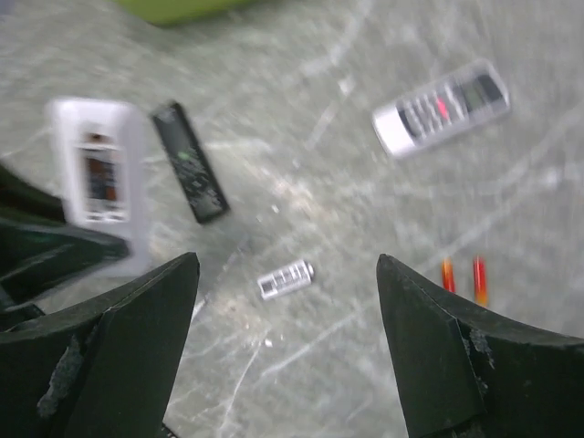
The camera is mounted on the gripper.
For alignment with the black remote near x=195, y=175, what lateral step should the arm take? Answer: 11.3cm to the left.
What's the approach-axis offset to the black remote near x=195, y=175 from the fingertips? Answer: 21.4cm.
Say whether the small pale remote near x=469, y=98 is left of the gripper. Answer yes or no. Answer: No.
